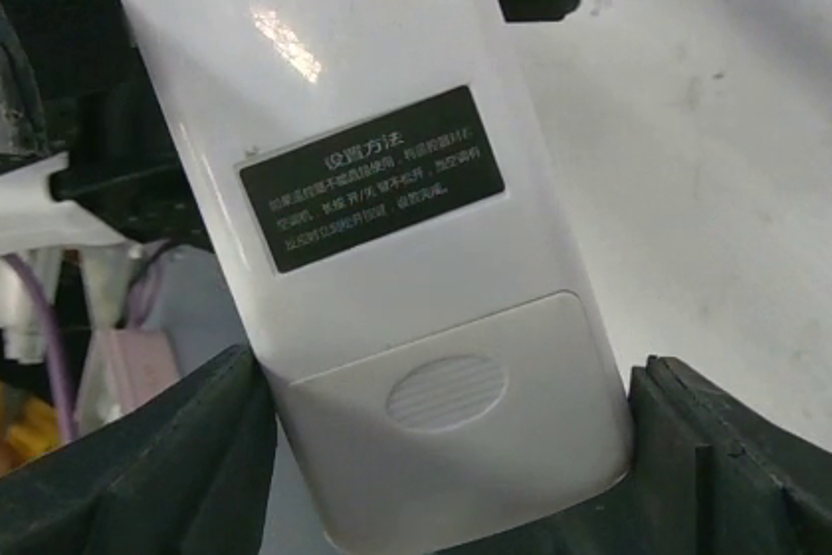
- gripper opening for the dark label: 16 mm
- object length the dark label: 36 mm
